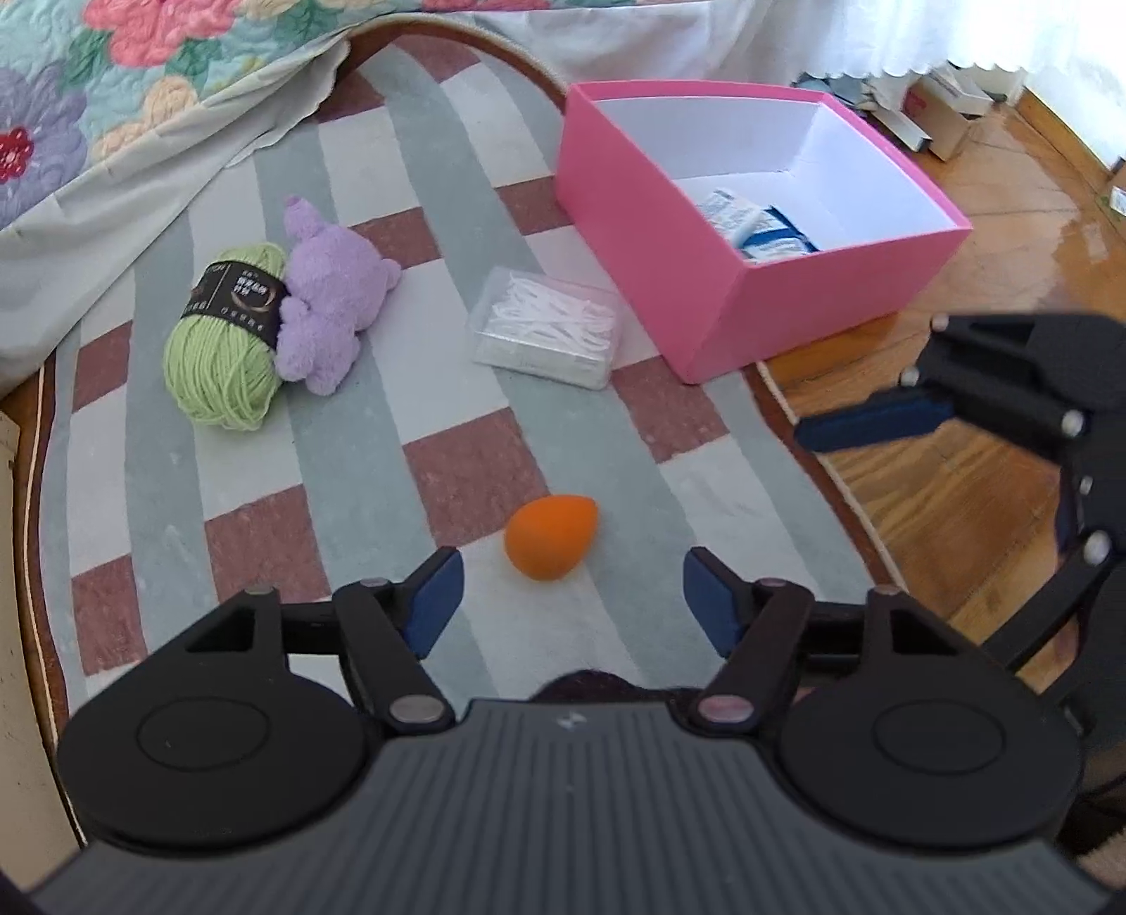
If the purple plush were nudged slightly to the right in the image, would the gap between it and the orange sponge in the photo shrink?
yes
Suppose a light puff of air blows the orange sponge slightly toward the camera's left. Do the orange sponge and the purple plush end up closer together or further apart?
closer together
